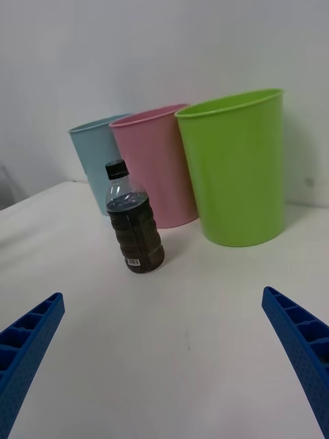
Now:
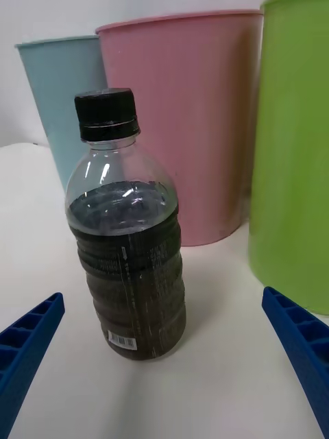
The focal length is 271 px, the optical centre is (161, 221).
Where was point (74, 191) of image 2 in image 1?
[107, 199]
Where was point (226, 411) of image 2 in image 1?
[178, 282]
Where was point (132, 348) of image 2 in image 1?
[138, 265]
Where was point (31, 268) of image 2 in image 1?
[87, 248]
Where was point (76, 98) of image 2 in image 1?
[105, 166]
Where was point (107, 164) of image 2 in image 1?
[118, 187]
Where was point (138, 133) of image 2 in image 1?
[128, 174]
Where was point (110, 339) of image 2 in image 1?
[128, 263]
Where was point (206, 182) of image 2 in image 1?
[173, 190]
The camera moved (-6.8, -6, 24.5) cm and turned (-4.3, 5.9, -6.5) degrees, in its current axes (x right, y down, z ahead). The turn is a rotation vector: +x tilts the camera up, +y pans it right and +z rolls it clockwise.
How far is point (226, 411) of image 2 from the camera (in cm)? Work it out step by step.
Same point in image 1: (178, 282)
Lens distortion: too large to triangulate
Depth ≈ 17.0 cm
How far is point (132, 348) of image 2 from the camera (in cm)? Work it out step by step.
Same point in image 1: (138, 265)
Lens distortion: small
With the camera's turn undone = (138, 265) rotated by (4.3, -5.9, 6.5) degrees = (106, 240)
Parallax in y = 240 - 348 = -108 px
Pixels from centre = 240 - 221 = 19 px
Depth = (focal length · move down - pixels from centre · move ahead) / parallax = (271 · (-6) - 19 · 24.5) / (-108) = (-1626 - 465.5) / (-108) = -2091.5 / (-108) = 19.4 cm
